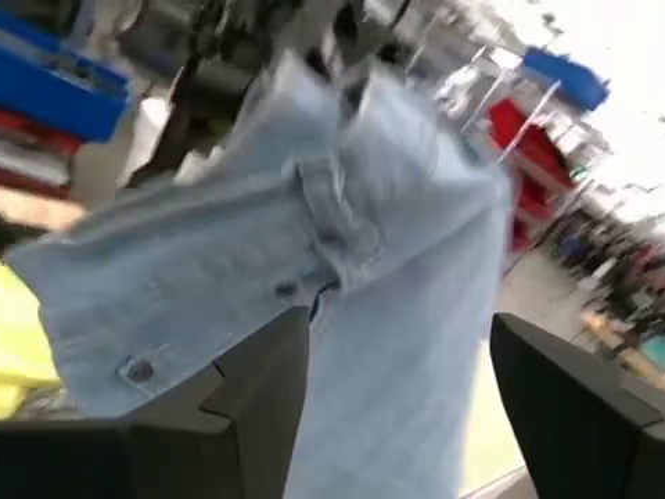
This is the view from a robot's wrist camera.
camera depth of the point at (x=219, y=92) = 12 inches
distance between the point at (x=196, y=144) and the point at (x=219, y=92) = 2 inches
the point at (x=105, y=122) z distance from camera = 75 inches
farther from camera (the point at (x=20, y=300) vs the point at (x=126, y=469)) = the point at (x=20, y=300)
